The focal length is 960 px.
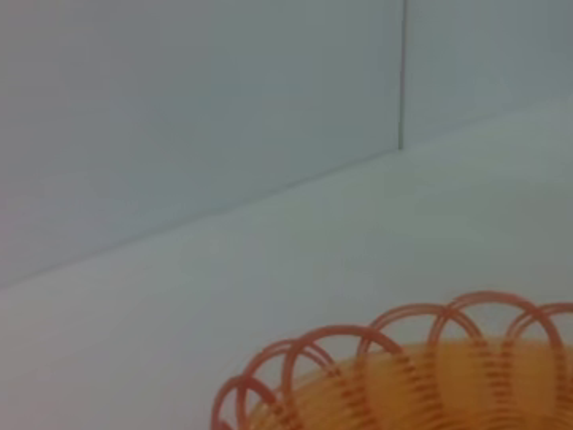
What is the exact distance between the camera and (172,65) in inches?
21.52

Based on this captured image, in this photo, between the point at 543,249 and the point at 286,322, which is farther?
the point at 543,249

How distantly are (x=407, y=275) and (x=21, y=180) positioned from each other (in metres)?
0.208

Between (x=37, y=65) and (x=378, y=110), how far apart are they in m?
0.290

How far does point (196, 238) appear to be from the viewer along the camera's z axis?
1.874 feet

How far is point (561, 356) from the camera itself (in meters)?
0.370

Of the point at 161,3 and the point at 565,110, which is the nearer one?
the point at 161,3

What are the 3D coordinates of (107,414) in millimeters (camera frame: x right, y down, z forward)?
(-72, 80, 396)

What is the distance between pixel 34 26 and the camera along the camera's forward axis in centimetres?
47.5

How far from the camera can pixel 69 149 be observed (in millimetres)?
511

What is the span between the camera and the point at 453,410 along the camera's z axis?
0.359m

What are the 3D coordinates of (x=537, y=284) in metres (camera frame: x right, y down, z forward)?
(0.132, 0.037, 0.510)

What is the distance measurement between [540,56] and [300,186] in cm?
31.8

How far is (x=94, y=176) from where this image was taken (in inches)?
20.80

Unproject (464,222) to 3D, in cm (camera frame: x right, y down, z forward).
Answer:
(11.0, 0.5, 59.5)

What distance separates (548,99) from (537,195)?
27.5 cm

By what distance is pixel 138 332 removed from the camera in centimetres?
46.2

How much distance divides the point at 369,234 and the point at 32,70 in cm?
21.7

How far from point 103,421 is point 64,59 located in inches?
7.68

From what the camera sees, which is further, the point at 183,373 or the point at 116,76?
the point at 116,76

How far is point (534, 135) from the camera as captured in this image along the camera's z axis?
2.558ft

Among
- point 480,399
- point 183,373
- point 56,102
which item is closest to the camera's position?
point 480,399

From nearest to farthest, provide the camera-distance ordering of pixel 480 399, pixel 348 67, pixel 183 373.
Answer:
pixel 480 399 < pixel 183 373 < pixel 348 67
